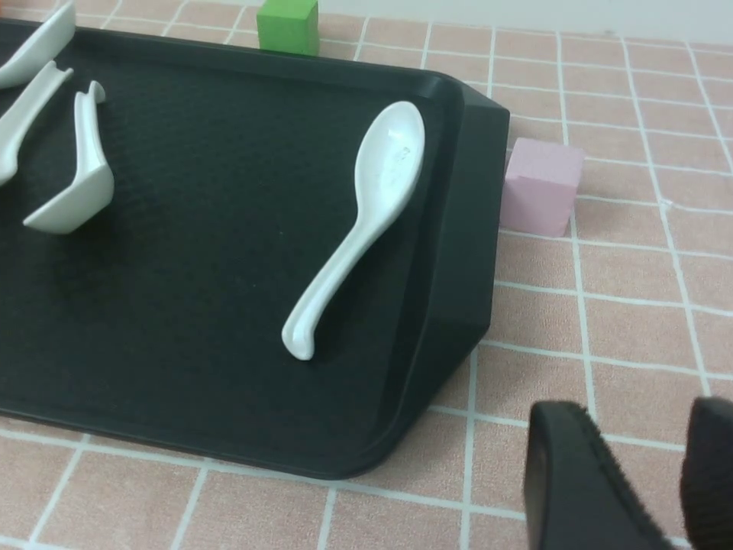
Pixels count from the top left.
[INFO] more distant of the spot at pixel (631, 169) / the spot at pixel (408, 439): spot at pixel (631, 169)
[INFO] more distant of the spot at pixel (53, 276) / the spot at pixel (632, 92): spot at pixel (632, 92)
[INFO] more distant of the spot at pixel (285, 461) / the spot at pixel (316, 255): spot at pixel (316, 255)
